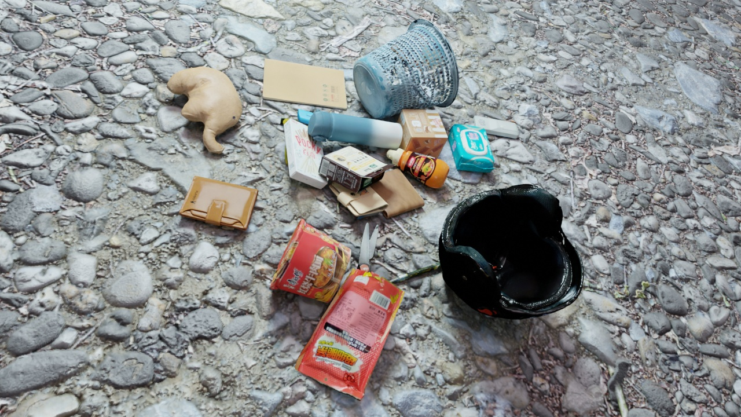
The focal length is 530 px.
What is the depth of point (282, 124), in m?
1.186
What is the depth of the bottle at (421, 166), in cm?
123.1
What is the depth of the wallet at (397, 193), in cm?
118.9
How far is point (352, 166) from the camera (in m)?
1.121
